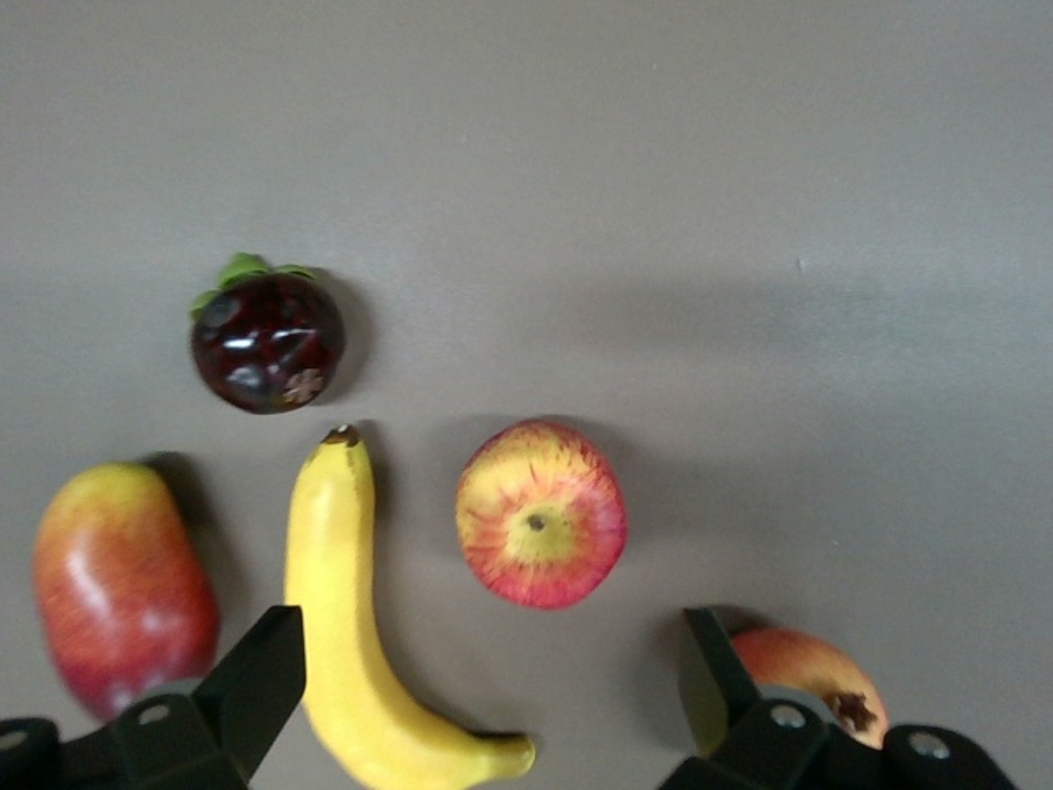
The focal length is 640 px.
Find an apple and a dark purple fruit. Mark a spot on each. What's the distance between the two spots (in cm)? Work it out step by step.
Apple: at (543, 525), depth ≈ 24.5 cm
Dark purple fruit: at (269, 329), depth ≈ 24.8 cm
Offset in the image plane ≈ 13.1 cm
Depth offset = 24.8 − 24.5 = 0.3 cm
Total distance = √(offset in the image plane² + depth offset²) = √(13.1² + 0.3²) = 13.1 cm
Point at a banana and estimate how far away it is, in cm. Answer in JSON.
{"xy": [389, 741], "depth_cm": 29.0}
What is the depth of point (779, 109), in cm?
28.0
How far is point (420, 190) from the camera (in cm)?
28.7
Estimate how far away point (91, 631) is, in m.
0.260
